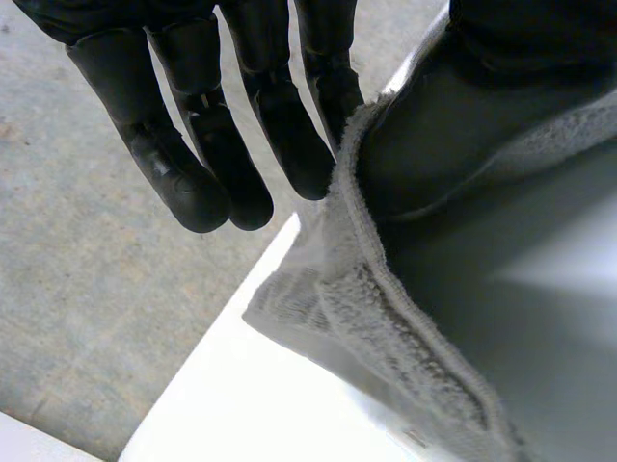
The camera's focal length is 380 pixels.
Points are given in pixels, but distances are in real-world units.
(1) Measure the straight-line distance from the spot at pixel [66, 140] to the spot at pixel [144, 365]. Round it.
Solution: Around 14 inches.
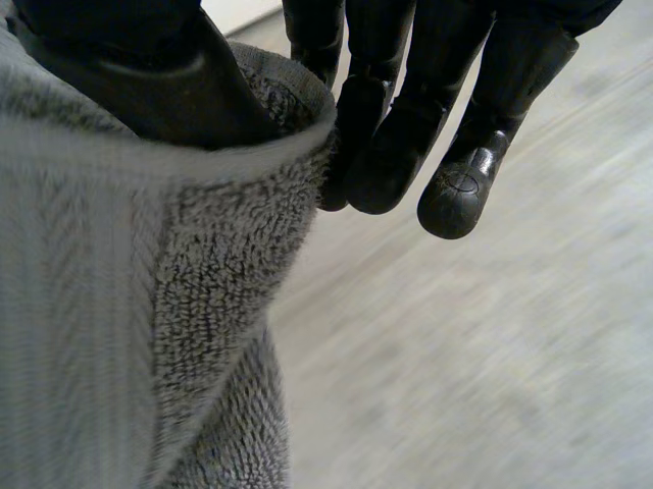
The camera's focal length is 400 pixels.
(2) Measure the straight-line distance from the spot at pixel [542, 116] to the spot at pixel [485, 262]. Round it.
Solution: Around 12 inches.
